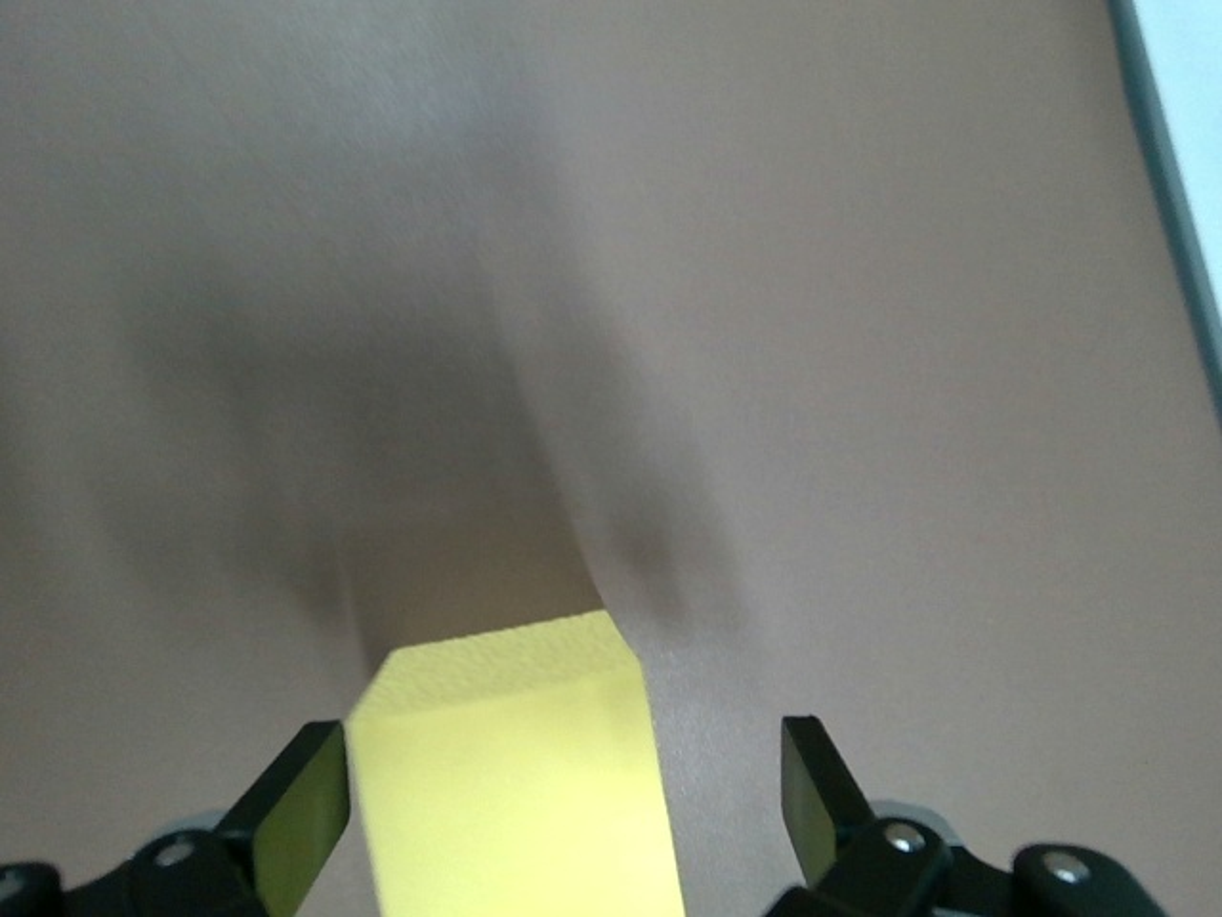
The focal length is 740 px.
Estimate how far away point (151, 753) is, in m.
0.196
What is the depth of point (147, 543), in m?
0.196
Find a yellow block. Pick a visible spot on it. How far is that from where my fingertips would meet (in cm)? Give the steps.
Where the fingertips would meet: at (566, 730), depth ≈ 16.4 cm
Yellow block: at (506, 772), depth ≈ 15.2 cm
Forward = object depth − fingertip depth = 15.2 − 16.4 = -1.2 cm
Right of the fingertips ≈ -1.2 cm
Down from the fingertips ≈ 0.5 cm
Distance = √(forward² + right² + down²) = √((-1.2)² + (-1.2)² + 0.5²) = 1.8 cm
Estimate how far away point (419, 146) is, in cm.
20.9
